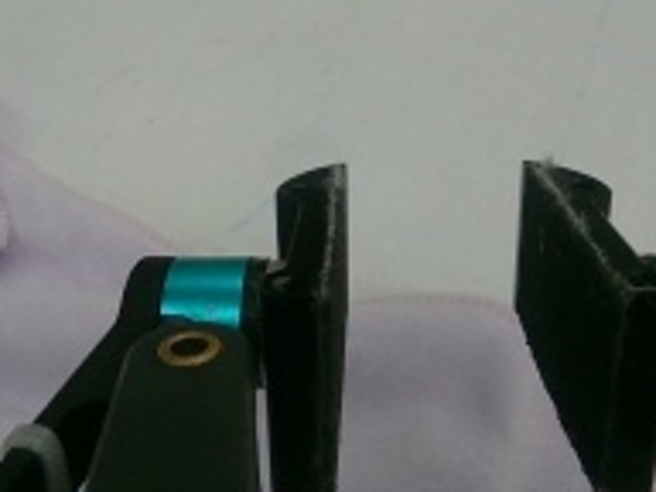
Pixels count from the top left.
The distance from the camera to pixel (148, 346) is 73 mm.
The camera sees pixel (124, 411) at a depth of 64 mm.
The straight-line distance between pixel (562, 288) and pixel (49, 336) is 137 mm.
The image puts pixel (507, 339) at a depth of 179 mm.
The image puts pixel (73, 117) at a depth of 226 mm.
Of the two, pixel (562, 288) and pixel (49, 336), the one nearest the camera is pixel (562, 288).
